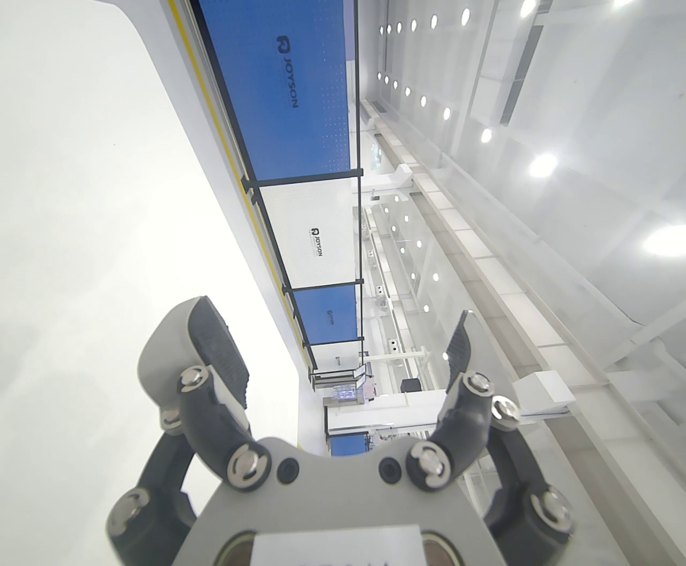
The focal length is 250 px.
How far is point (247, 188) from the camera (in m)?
2.23
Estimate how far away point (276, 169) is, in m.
2.12
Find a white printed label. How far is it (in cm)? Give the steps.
Pixel: (379, 545)
Opposite edges: (253, 545), (422, 545)
Size in pixels = 422 - 253 = 169 px
Physical size: about 3.3 cm
Depth = focal length * physical size / size in pixels = 250 * 3.3 / 169 = 4.9 cm
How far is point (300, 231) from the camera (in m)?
2.50
